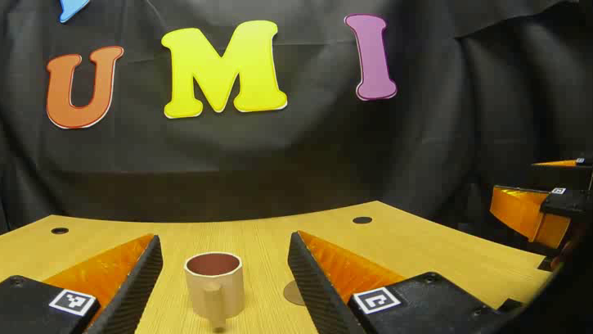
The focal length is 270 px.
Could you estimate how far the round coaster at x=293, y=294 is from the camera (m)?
0.358 m.
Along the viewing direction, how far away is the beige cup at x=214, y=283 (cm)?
26.3 cm.
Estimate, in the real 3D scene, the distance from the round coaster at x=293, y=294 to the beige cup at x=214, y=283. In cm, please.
14.6 cm.
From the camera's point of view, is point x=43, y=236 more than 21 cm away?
Yes.
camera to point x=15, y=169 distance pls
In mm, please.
474 mm.
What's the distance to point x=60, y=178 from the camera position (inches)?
22.1 in.
